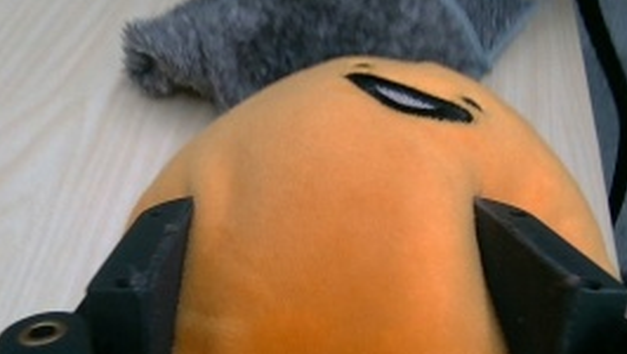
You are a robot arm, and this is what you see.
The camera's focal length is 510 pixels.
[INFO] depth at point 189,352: 0.084 m.
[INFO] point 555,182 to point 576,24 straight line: 0.203 m.
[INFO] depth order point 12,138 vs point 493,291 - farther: Point 12,138.
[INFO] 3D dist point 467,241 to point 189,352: 0.053 m.
